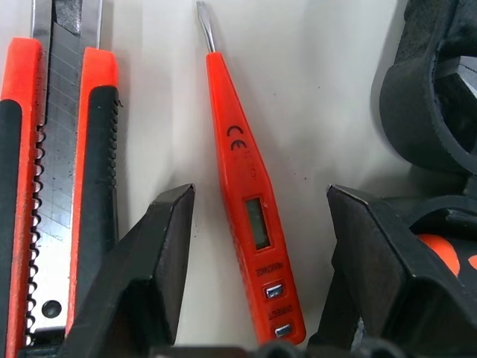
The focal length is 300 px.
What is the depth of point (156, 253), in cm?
6.3
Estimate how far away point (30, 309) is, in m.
0.08
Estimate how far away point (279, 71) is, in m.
0.11
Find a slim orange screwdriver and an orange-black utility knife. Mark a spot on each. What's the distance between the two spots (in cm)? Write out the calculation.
Slim orange screwdriver: at (250, 201), depth ~ 9.8 cm
Orange-black utility knife: at (44, 186), depth ~ 8.7 cm
Difference across the image ~ 6.2 cm
Depth difference = 9.8 - 8.7 = 1.1 cm
Straight-line distance = sqrt(difference across the image**2 + depth difference**2) = sqrt(6.2**2 + 1.1**2) = 6.3 cm
